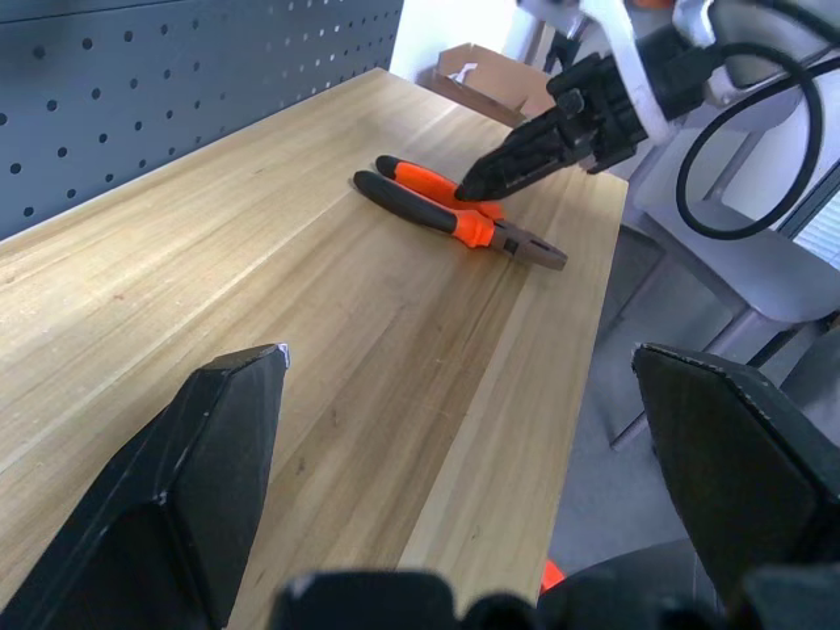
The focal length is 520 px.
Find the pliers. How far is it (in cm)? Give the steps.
Pixel: (407, 189)
Edge pixels: (362, 170), (566, 259)
Apparent size = √((566 − 362)² + (259 − 170)²) = 223 px
Real size ≈ 15.2 cm
Distance from the camera = focal length × real size ÷ apparent size = 520 × 15.2 ÷ 223 = 35.4 cm
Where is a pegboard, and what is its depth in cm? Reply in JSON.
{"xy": [114, 88], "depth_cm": 26.9}
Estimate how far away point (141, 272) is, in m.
0.26
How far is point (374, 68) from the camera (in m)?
0.55
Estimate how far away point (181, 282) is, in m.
0.26
